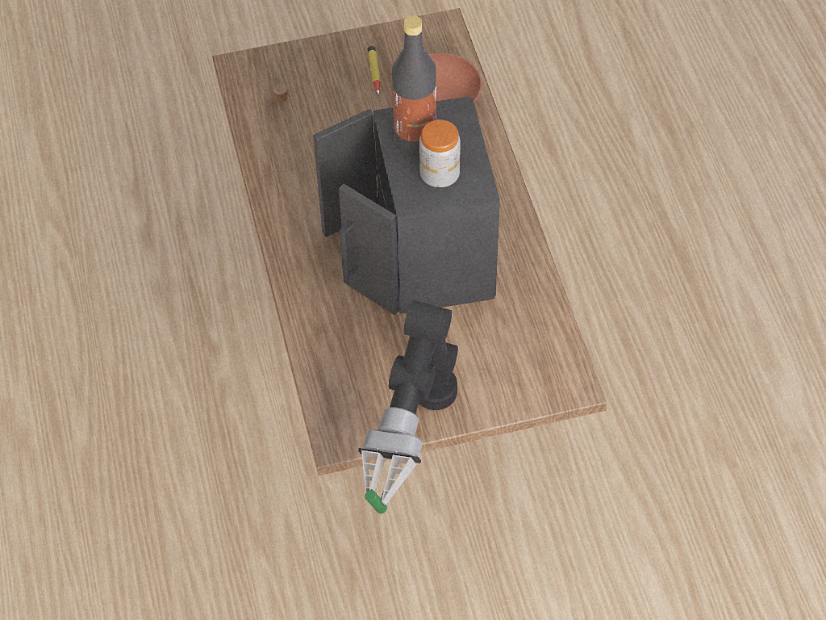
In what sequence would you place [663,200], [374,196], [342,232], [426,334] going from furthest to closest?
[663,200], [374,196], [342,232], [426,334]

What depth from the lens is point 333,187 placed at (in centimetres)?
332.0

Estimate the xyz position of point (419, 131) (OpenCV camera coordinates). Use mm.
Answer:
(12, -315, 3106)

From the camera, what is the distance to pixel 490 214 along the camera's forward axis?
3122mm

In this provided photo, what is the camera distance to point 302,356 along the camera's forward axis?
10.731 feet

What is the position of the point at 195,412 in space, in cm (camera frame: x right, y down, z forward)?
(-50.2, 23.6, 407.6)

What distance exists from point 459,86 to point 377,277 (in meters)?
0.575

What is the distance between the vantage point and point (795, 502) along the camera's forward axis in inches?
154.25

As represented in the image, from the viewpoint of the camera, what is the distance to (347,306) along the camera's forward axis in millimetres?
3334

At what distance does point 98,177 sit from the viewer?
14.698ft

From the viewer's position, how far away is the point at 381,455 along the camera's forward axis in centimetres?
297.5

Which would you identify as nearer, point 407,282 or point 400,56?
point 400,56

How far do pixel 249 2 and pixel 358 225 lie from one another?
1826 millimetres

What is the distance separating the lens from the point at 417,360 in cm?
298.5

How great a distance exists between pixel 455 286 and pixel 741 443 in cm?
104.3

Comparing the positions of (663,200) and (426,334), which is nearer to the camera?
(426,334)

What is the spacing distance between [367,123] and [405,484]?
3.394 ft
